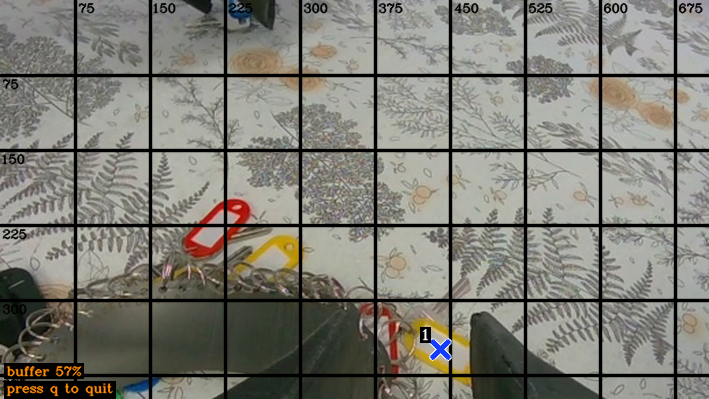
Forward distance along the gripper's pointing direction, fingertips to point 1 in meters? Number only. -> 0.067
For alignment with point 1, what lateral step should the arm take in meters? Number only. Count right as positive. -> 0.014
